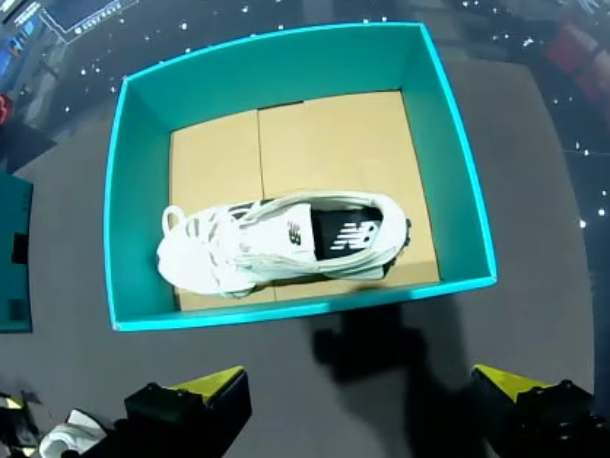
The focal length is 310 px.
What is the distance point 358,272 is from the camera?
0.325 meters

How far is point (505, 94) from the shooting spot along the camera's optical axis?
0.413 meters

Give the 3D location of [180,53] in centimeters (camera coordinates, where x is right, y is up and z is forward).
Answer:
(-24.9, 33.4, 48.8)

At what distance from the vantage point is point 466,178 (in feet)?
0.838

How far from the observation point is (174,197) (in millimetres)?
419

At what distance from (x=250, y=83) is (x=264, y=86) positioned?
2.1cm

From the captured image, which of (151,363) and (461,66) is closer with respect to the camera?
(151,363)

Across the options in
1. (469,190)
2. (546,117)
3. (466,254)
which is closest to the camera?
(469,190)

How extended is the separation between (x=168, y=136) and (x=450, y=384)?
54.1cm

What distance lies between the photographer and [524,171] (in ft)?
1.258

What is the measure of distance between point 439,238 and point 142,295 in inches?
14.06

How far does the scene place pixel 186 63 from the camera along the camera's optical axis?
1.040 ft

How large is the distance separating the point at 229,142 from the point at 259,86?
0.089 m

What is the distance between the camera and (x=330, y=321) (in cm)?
37.0

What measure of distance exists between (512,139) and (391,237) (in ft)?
1.031

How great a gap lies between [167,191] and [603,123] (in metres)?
0.817

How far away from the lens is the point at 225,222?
31.2 cm

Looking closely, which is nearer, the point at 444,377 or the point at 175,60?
the point at 175,60

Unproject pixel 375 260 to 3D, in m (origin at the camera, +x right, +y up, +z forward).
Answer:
(0.068, -0.030, 0.291)

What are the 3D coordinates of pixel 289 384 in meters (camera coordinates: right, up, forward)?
(-0.025, -0.196, 0.360)

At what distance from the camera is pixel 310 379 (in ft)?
1.176

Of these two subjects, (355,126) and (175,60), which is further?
(355,126)

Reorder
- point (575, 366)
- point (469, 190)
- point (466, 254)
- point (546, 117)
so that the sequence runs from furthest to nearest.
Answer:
1. point (546, 117)
2. point (575, 366)
3. point (466, 254)
4. point (469, 190)
